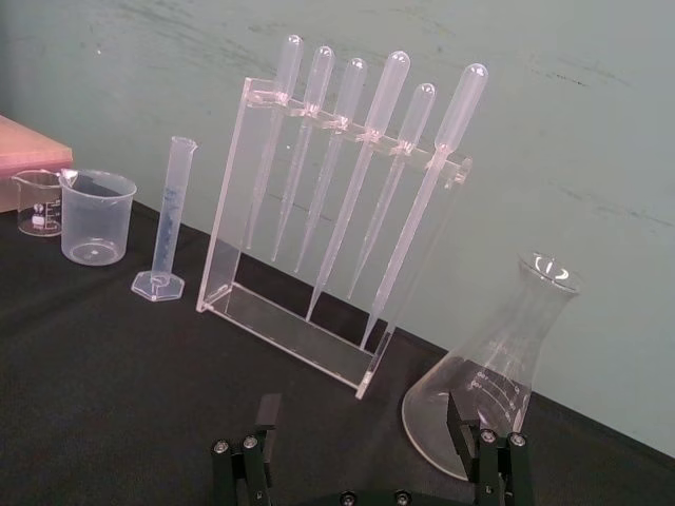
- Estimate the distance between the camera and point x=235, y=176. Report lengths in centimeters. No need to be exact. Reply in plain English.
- The range from the camera to point x=235, y=176 is 30 centimetres.
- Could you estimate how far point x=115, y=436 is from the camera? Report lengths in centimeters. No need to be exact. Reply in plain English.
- The depth of point x=115, y=436 is 23 centimetres.
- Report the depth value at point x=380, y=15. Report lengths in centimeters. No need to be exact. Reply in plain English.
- The photo places point x=380, y=15 at a depth of 57 centimetres.
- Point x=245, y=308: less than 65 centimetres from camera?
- Yes
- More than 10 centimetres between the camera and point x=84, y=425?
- Yes
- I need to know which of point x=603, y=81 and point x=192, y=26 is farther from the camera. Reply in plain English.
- Measured from the camera, the farther of point x=603, y=81 and point x=192, y=26 is point x=192, y=26.
